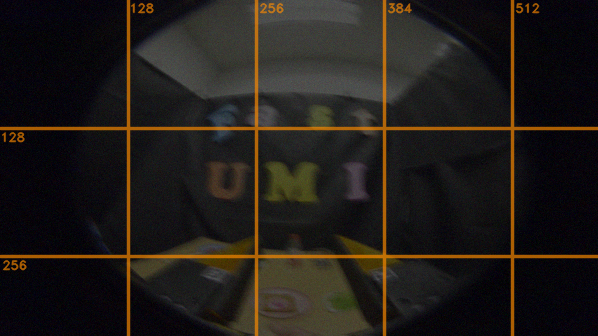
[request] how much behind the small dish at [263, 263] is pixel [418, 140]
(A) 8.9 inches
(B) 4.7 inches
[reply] (A) 8.9 inches
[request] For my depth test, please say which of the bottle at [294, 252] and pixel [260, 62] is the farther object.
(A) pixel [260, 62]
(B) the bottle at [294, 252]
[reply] (A) pixel [260, 62]
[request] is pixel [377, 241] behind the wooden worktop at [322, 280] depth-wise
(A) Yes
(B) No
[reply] (A) Yes
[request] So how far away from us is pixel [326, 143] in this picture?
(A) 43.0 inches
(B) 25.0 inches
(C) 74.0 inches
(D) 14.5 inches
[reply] (A) 43.0 inches
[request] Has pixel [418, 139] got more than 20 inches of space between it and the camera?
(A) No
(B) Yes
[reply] (B) Yes
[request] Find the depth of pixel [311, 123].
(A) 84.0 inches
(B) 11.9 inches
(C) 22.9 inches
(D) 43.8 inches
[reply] (D) 43.8 inches
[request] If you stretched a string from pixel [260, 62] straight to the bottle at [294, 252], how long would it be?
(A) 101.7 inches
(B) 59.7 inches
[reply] (A) 101.7 inches
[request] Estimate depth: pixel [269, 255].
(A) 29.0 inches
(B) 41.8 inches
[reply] (A) 29.0 inches
